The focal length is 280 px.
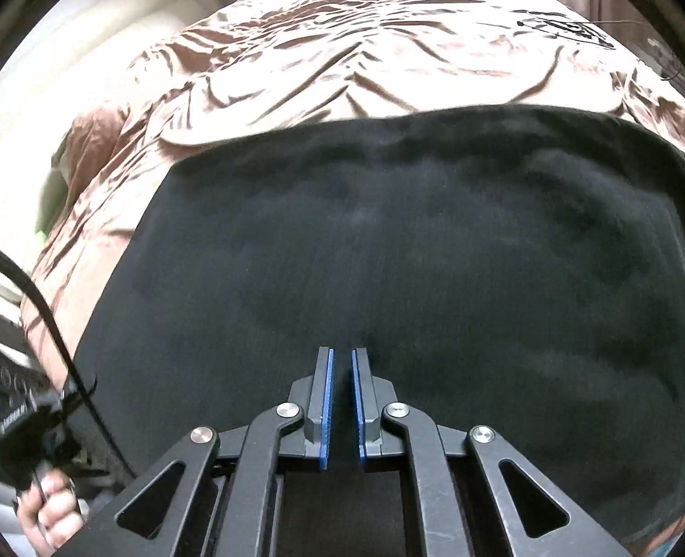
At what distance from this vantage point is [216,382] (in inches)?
5.51

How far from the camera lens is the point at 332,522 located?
0.306 feet

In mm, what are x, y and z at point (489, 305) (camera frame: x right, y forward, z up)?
(65, 116, -11)

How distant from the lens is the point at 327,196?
0.560ft

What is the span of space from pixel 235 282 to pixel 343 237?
7.0cm

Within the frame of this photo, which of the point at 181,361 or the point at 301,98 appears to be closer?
the point at 181,361

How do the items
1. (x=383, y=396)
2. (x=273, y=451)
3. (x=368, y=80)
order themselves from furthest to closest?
(x=368, y=80)
(x=383, y=396)
(x=273, y=451)

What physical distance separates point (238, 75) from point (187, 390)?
52.4 centimetres

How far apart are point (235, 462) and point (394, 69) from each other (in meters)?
0.398

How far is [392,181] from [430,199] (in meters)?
0.027

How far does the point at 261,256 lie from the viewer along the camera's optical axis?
167 millimetres

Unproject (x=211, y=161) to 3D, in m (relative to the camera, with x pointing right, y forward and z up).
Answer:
(-0.115, 0.221, 0.104)

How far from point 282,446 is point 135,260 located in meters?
0.219

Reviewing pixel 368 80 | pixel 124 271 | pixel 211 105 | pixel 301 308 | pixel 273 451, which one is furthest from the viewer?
pixel 211 105

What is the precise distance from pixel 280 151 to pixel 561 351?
0.212 meters

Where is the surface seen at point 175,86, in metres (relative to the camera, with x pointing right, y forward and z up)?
(-0.400, 0.490, 0.464)

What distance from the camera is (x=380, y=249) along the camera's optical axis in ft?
0.475

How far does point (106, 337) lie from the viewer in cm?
17.1

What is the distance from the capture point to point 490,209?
0.433ft

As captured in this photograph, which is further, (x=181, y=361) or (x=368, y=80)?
(x=368, y=80)

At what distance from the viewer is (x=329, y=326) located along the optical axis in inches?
5.36

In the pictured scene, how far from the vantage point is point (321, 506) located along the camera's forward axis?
9.7 centimetres

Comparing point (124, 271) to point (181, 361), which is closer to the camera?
point (181, 361)
